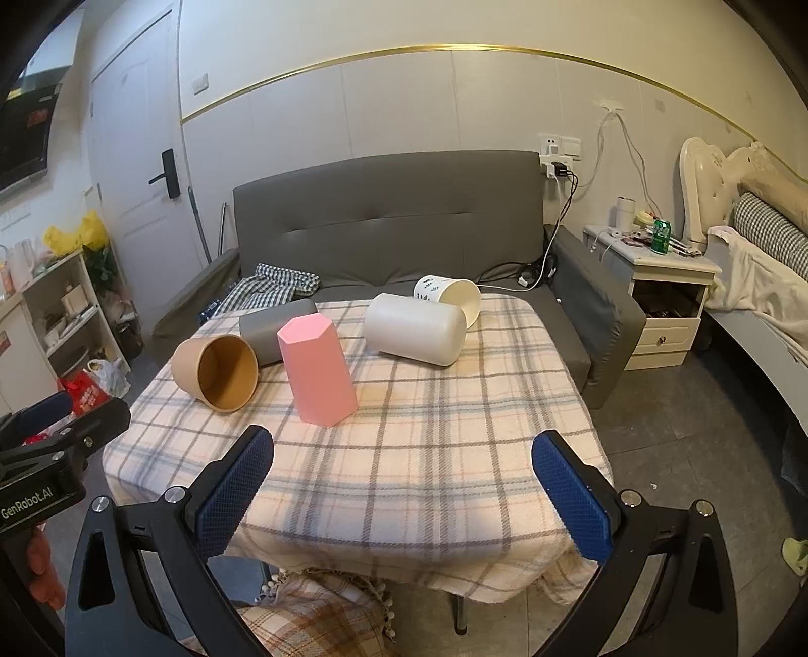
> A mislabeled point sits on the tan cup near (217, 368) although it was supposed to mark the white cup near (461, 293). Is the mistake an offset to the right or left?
left
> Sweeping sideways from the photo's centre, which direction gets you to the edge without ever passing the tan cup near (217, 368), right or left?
right
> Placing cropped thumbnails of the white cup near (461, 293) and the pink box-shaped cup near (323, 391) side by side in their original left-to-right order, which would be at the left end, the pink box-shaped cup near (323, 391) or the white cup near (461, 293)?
the pink box-shaped cup
